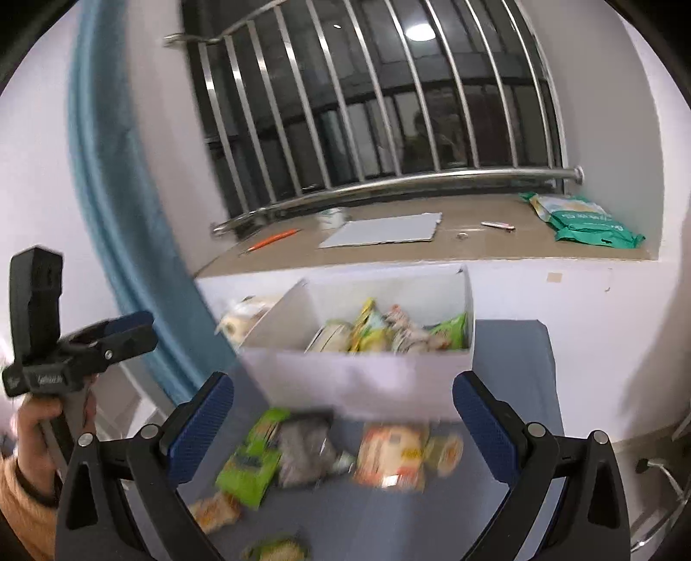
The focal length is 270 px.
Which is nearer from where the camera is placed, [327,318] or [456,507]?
[456,507]

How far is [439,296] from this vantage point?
16.28 inches

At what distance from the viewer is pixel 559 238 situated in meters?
0.360

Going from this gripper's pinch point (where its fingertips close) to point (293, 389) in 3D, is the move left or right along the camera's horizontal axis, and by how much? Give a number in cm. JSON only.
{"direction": "left", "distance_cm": 6.2}

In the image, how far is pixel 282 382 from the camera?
0.331 metres

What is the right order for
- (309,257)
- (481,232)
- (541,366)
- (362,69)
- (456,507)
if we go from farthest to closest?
(362,69) > (309,257) > (481,232) > (541,366) > (456,507)

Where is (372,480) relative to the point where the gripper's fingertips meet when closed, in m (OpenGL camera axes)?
(0.033, -0.159, -0.105)

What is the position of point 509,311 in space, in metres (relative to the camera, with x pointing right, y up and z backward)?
(0.301, -0.025, -0.405)

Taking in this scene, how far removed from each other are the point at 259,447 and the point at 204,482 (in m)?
0.106

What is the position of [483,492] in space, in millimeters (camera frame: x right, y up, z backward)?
(148, -202, -190)

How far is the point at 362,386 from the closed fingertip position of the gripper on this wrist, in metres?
0.170

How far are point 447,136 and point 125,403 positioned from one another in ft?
5.089

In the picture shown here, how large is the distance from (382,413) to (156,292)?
627 millimetres

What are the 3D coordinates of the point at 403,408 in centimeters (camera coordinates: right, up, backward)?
(7.4, -13.0, -28.8)

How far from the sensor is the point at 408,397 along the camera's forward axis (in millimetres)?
276

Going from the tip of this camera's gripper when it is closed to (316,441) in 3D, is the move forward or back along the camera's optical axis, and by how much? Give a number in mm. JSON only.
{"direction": "forward", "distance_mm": 130}

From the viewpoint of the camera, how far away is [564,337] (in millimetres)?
377

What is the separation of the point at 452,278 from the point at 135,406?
48.86 inches

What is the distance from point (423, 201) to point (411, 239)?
38.1 centimetres

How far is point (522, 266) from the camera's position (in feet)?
1.172

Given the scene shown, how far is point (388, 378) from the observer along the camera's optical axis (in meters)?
0.266

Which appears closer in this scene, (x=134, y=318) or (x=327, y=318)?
(x=134, y=318)

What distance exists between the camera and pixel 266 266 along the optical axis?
60.5 cm

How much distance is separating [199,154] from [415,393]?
974 millimetres

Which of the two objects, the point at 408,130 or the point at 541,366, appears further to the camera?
the point at 408,130

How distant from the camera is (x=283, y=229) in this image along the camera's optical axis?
3.020 ft

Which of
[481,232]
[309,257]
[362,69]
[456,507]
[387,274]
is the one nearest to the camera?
[456,507]
